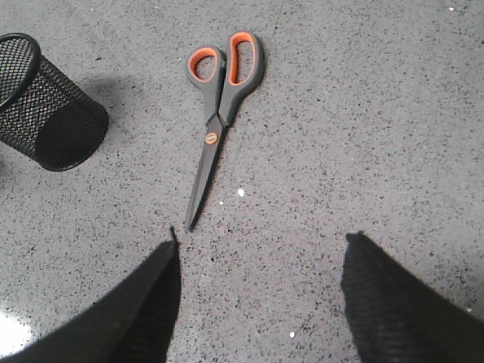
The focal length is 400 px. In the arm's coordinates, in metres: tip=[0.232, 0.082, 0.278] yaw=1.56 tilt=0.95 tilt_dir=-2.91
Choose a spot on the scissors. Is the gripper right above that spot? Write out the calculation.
Scissors: pixel (217, 118)
Spot straight below the gripper: (353, 338)
Gap right in the image ≈ -0.090 m
Gap up in the image ≈ 0.181 m
Image right, in the arm's axes = (cos(yaw), sin(yaw)) = (cos(1.56), sin(1.56)) = (0.011, 1.000)
Image up, in the arm's axes = (-sin(yaw), cos(yaw)) = (-1.000, 0.011)
Move = gap right × image right + gap up × image up = -0.090 × (0.011, 1.000) + 0.181 × (-1.000, 0.011) = (-0.182, -0.088) m
New position = tip + move = (0.232, 0.082) + (-0.182, -0.088) = (0.050, -0.006) m
Length of the move = √((-0.182)² + (-0.088)²) = 0.202 m
Lined up (within 0.02 m)? 0.202 ≥ 0.02, so no
